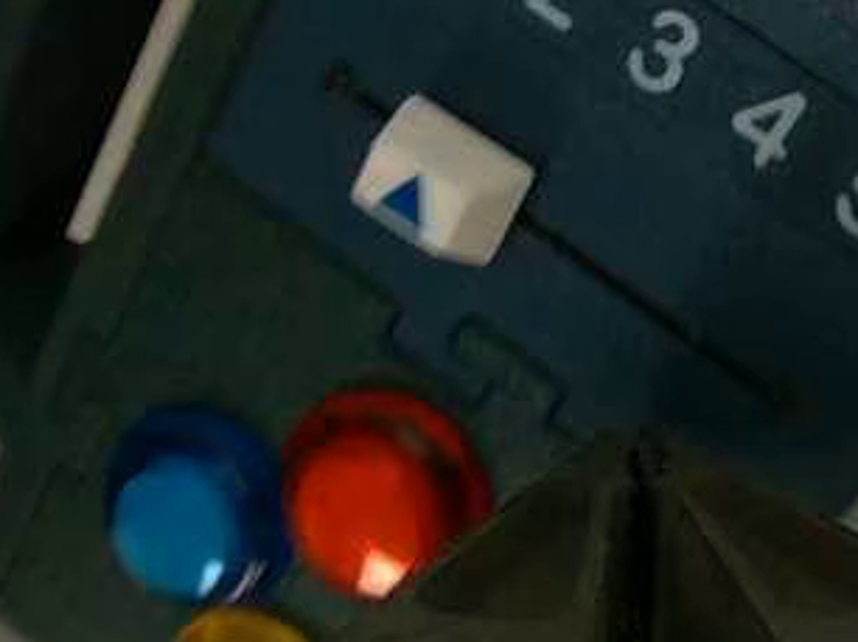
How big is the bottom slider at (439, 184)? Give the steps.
Actual size ≈ 2.1 cm
Edge pixels: (371, 140), (510, 230)
Size in the image = √((510 − 371)² + (230 − 140)²) = 166 px
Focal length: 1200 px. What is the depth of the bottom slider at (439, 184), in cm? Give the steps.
Depth = focal length × actual size / size in the image = 1200 × 2.1 / 166 = 15.2 cm
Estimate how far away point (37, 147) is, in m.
0.194
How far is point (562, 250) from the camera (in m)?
0.154
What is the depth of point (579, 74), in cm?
14.7
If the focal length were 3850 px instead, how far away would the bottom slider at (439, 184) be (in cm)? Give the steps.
Depth = focal length × actual size / size in the image = 3850 × 2.1 / 166 = 48.7 cm
